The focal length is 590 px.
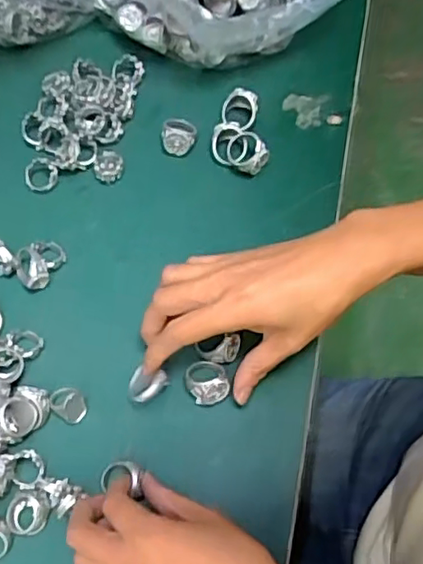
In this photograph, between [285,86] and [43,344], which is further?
[285,86]

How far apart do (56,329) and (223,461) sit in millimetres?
147

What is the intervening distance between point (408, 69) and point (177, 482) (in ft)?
4.36

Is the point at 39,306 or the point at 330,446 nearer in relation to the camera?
the point at 39,306

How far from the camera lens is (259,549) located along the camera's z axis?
299mm

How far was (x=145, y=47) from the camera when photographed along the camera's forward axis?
20.16 inches

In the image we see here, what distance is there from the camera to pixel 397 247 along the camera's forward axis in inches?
14.02

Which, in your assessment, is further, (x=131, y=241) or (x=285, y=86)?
(x=285, y=86)

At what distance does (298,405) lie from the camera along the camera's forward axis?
1.253ft

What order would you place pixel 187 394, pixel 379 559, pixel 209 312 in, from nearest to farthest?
pixel 209 312 → pixel 187 394 → pixel 379 559

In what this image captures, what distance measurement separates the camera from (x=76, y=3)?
53.1 cm

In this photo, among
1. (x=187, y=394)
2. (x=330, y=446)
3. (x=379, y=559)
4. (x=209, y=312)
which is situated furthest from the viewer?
(x=330, y=446)

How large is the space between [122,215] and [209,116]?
102 millimetres

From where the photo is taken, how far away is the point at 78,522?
1.029 ft

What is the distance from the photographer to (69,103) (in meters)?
0.49

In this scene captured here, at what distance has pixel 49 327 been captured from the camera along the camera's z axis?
1.340 ft

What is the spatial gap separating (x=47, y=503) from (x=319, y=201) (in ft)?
0.95

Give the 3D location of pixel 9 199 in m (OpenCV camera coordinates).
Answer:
(-0.153, -0.059, 0.464)

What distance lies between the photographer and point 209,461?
371 millimetres

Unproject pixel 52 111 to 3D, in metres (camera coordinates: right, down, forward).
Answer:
(-0.124, -0.127, 0.492)

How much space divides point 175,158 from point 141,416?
20.1cm

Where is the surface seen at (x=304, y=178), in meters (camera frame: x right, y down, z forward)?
(0.069, -0.073, 0.474)

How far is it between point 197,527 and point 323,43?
0.39 metres
